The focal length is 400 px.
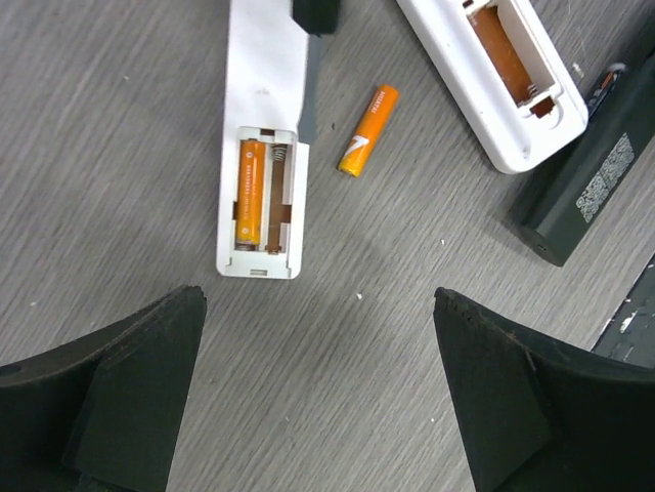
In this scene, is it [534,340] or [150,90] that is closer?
[534,340]

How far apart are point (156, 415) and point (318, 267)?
0.10 m

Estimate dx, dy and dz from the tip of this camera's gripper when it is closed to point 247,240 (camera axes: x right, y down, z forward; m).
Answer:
(-0.030, -0.021, 0.018)

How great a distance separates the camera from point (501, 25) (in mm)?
182

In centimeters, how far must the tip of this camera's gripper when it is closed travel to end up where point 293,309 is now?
4.5

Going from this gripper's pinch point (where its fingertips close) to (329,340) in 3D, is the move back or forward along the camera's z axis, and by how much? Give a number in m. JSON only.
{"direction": "forward", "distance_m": 0.046}

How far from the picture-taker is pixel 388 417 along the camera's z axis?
0.20 m

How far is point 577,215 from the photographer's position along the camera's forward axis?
0.19 m

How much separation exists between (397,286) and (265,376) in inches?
3.04

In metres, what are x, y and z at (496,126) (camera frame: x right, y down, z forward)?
(0.075, -0.054, 0.179)

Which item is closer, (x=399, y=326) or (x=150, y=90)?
(x=150, y=90)

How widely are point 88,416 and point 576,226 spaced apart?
0.667 ft

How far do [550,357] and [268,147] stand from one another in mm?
125

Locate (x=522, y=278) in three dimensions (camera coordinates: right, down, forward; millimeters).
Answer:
(101, 16, 207)

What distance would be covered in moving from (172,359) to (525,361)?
95 mm

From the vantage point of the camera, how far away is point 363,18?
183 mm

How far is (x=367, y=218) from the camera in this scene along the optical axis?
0.19m

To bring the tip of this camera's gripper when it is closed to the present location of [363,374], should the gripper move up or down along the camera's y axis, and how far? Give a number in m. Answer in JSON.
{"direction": "down", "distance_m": 0.045}

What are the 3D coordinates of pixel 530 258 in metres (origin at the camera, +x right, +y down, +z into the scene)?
(0.105, 0.005, 0.207)

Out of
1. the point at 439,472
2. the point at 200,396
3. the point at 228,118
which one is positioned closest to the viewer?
the point at 228,118

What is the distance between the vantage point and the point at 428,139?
0.633 ft

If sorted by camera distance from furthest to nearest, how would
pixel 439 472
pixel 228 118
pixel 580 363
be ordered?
pixel 439 472
pixel 228 118
pixel 580 363

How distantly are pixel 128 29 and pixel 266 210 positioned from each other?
0.320ft

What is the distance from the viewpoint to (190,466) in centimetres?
19.1

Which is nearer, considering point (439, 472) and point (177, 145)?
point (177, 145)

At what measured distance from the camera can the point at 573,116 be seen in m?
0.18

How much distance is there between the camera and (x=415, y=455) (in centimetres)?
20.8
